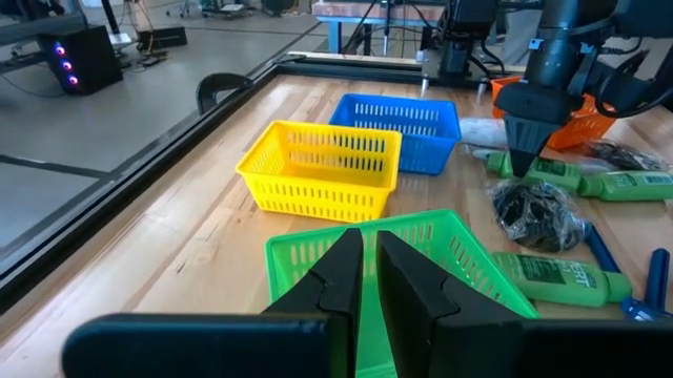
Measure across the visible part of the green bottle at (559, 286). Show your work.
Physical size ≈ 3.3 cm
Edges: (558, 301), (563, 261)
Apparent size = √((563 − 558)² + (301 − 261)²) = 40 px
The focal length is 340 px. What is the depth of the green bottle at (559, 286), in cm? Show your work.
Distance = focal length × physical size ÷ apparent size = 340 × 3.3 ÷ 40 = 28.1 cm
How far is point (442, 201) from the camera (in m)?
0.39
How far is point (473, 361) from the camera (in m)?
0.05
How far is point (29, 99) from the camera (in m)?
2.85
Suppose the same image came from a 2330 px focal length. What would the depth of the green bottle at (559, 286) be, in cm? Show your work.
Distance = focal length × physical size ÷ apparent size = 2330 × 3.3 ÷ 40 = 192.2 cm
